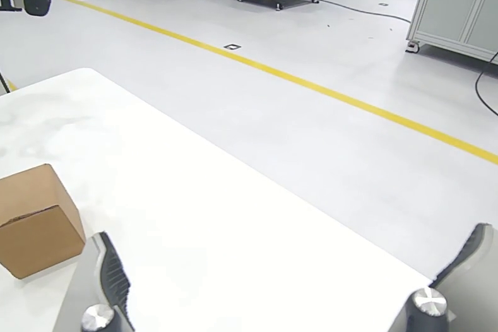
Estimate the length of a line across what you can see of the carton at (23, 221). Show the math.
Physical span: about 11.3 cm
Edge pixels: (6, 177), (43, 269)
Apparent span = sqrt((43 - 6)^2 + (269 - 177)^2) = 99 px
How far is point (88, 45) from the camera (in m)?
2.079
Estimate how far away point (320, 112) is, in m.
1.830
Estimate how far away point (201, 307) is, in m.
0.328
